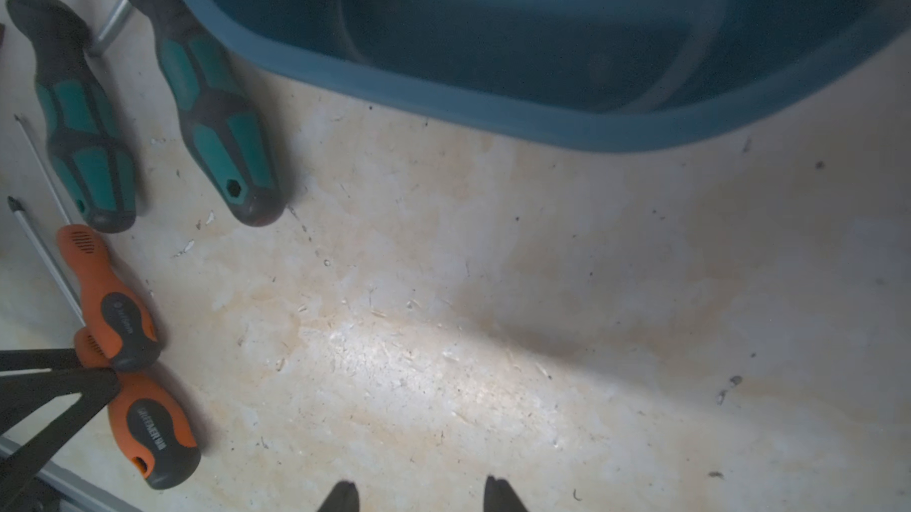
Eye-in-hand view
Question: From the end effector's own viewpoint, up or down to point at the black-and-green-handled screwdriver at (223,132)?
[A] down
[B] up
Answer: B

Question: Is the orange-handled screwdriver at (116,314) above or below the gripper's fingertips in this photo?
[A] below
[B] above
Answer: B

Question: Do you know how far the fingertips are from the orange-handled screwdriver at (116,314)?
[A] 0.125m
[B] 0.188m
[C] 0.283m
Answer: B

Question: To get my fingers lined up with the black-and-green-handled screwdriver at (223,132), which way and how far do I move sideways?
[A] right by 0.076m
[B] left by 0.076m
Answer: B

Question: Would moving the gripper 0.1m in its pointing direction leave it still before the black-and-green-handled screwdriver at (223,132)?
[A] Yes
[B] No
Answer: B

